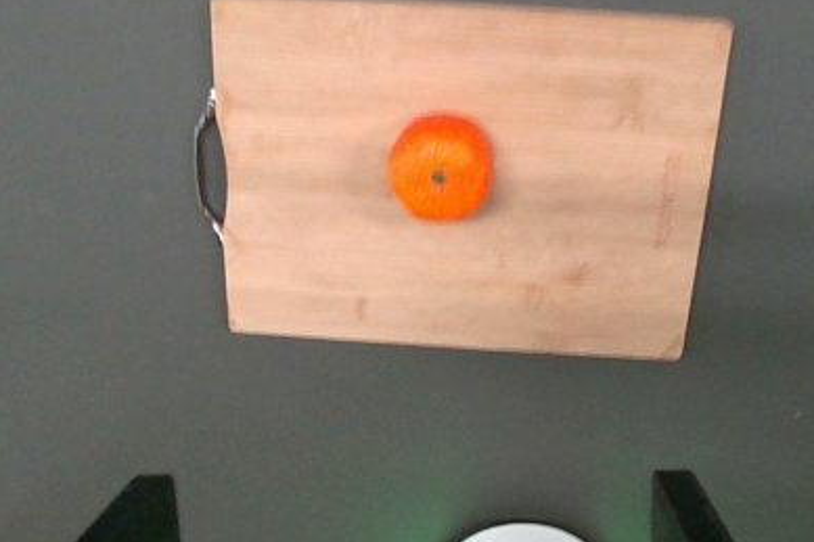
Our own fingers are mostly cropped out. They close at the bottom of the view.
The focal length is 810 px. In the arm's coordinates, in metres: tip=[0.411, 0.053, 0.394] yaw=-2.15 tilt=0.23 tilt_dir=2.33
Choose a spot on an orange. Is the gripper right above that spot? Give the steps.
Orange: at (442, 157)
Going straight down, the gripper lands at: (482, 140)
Gap right in the image: about -0.023 m
Gap up in the image: about -0.005 m
Image right, in the arm's axes = (cos(yaw), sin(yaw)) = (cos(-2.15), sin(-2.15)) = (-0.547, -0.837)
Image up, in the arm's axes = (-sin(yaw), cos(yaw)) = (0.837, -0.547)
Move = gap right * image right + gap up * image up = -0.023 * (-0.547, -0.837) + (-0.005) * (0.837, -0.547) = (0.008, 0.022) m
Target = tip + move = (0.411, 0.053) + (0.008, 0.022) = (0.419, 0.075) m
Length of the move = sqrt(0.008^2 + 0.022^2) = 0.023 m
Lined up (within 0.02 m)? 0.023 >= 0.02, so no
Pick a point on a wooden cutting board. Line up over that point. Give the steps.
Wooden cutting board: at (595, 103)
Going straight down, the gripper lands at: (482, 140)
Gap right in the image: about 0.072 m
Gap up in the image: about 0.017 m
Image right, in the arm's axes = (cos(yaw), sin(yaw)) = (cos(-2.15), sin(-2.15)) = (-0.547, -0.837)
Image up, in the arm's axes = (-sin(yaw), cos(yaw)) = (0.837, -0.547)
Move = gap right * image right + gap up * image up = 0.072 * (-0.547, -0.837) + 0.017 * (0.837, -0.547) = (-0.025, -0.070) m
Target = tip + move = (0.411, 0.053) + (-0.025, -0.070) = (0.386, -0.017) m
Length of the move = sqrt((-0.025)^2 + (-0.070)^2) = 0.074 m
Lined up before moving (within 0.02 m)? 0.074 >= 0.02, so no
